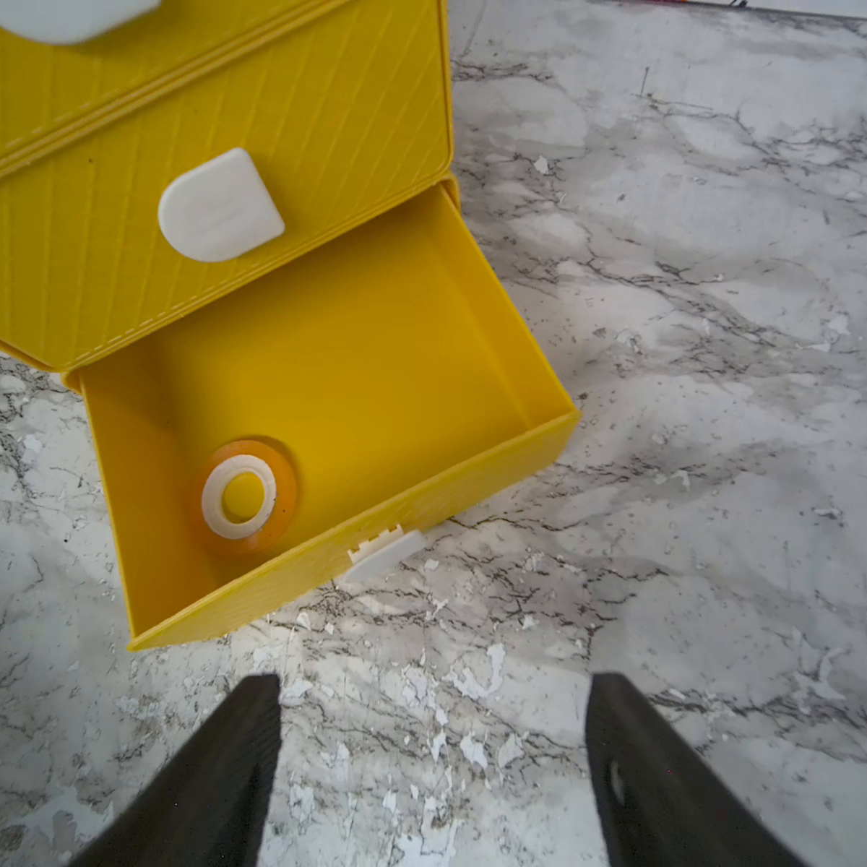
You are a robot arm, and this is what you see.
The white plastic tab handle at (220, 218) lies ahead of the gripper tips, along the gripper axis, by 11.6 centimetres.
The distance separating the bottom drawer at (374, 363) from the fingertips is 19.3 centimetres.
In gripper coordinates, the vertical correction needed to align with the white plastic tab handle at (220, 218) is 7.4 centimetres up.
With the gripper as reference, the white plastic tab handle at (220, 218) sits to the left.
